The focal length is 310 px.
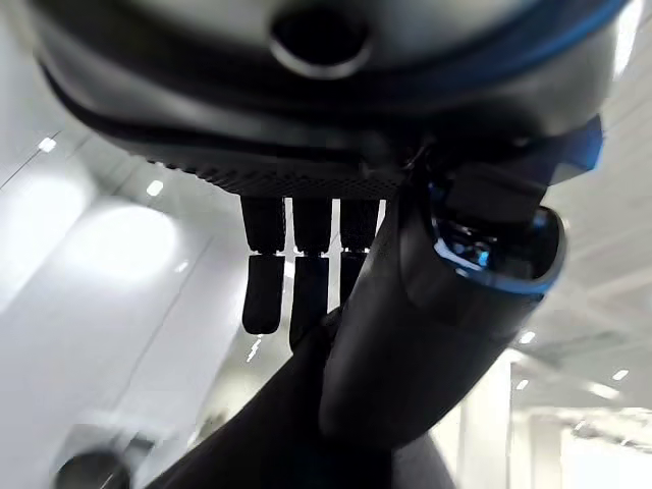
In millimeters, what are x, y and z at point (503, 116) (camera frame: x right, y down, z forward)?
(27, -23, 51)

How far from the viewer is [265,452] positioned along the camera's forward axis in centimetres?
6.6

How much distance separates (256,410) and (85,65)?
74 mm

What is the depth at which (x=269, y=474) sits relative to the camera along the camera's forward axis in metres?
0.064

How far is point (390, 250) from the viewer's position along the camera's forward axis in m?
0.062

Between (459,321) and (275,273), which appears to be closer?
(459,321)

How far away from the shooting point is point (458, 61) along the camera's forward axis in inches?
1.77

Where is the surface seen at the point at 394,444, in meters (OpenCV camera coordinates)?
(0.013, 0.044, 0.073)

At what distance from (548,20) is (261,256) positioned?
127 millimetres

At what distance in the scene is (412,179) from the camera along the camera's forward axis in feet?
0.199

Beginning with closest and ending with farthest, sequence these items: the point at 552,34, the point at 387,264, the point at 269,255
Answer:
the point at 552,34, the point at 387,264, the point at 269,255

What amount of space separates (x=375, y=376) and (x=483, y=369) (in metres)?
0.022

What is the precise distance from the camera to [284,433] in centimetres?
6.8

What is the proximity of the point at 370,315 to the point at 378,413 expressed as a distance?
2.2 cm

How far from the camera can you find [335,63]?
1.86 inches

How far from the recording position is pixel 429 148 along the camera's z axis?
0.059 metres

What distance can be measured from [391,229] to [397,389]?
3.3 cm

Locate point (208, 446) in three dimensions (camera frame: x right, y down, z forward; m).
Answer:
(-0.030, 0.043, 0.069)

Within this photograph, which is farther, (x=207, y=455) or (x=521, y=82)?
(x=207, y=455)

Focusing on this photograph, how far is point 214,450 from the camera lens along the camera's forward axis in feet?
0.220

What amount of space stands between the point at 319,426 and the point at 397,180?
6.0cm

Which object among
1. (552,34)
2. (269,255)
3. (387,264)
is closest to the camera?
(552,34)

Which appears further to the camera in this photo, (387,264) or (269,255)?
(269,255)
